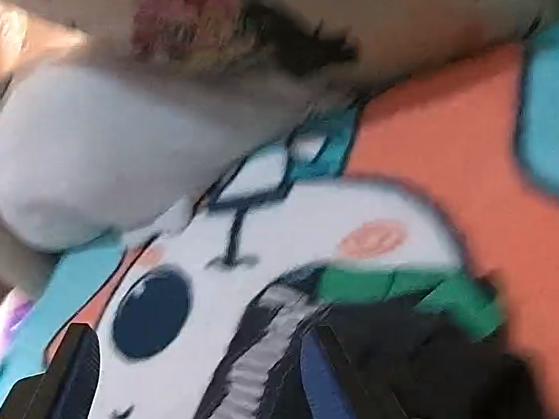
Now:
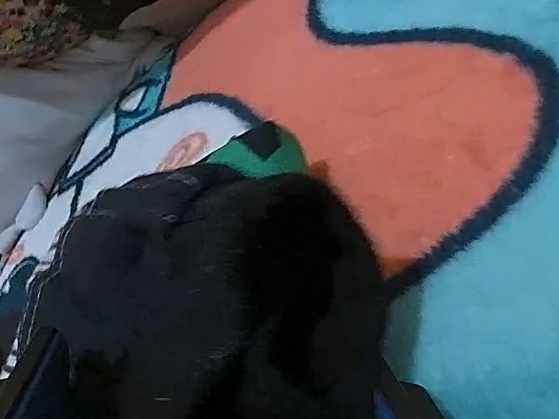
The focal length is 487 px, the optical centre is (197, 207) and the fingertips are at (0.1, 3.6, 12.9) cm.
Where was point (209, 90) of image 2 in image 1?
[406, 179]
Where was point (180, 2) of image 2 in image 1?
[375, 65]
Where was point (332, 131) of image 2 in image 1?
[525, 276]
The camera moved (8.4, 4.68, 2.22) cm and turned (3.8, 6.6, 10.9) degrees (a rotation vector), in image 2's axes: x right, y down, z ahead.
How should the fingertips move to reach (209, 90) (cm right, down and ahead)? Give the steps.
In image 1: (406, 179)
Lens distortion: too large to triangulate
Depth ≈ 26.7 cm
Right of the camera = (x - centre x) · depth / focal length = (209 - 197) · 26.7 / 487 = 0.7 cm
Down from the camera = (y - centre y) · depth / focal length = (90 - 207) · 26.7 / 487 = -6.4 cm
From the fingertips = (right, down, depth) - fingertips = (0.7, -6.4, 26.7) - (0.1, 3.6, 12.9) = (0.6, -10.0, 13.8) cm
If I closed now, would that point be between the fingertips? no
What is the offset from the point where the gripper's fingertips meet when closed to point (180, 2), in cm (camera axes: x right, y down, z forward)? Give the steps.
In image 1: (375, 65)
Lens distortion: too large to triangulate
Depth ≈ 31.9 cm
Right of the camera ≈ -1.2 cm
Down from the camera ≈ -14.3 cm
From the fingertips = (right, down, depth) - fingertips = (-1.2, -14.3, 31.9) - (0.1, 3.6, 12.9) = (-1.3, -17.9, 19.0) cm
If I closed now, would that point be between the fingertips? no
